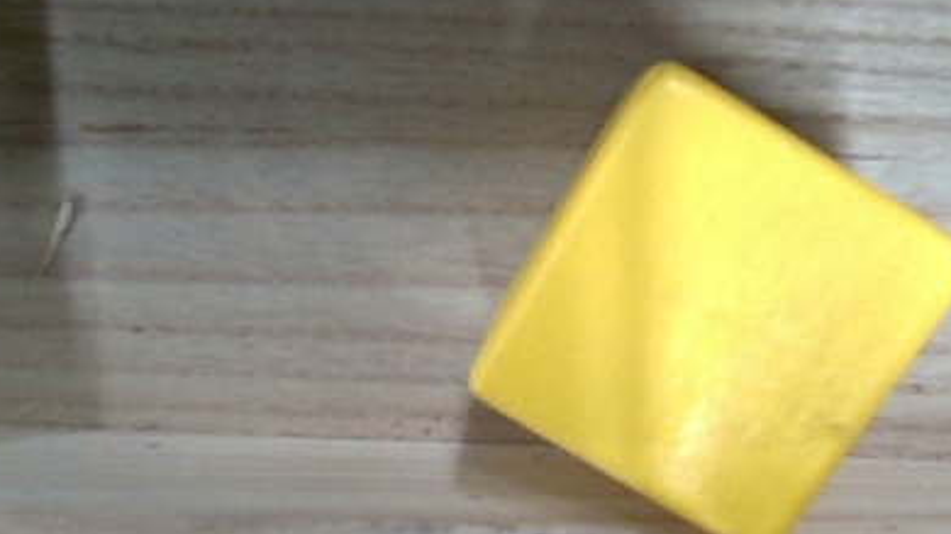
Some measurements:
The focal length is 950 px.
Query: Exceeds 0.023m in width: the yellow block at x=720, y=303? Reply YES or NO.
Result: YES
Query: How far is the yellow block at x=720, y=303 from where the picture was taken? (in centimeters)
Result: The camera is 12.1cm from the yellow block at x=720, y=303.
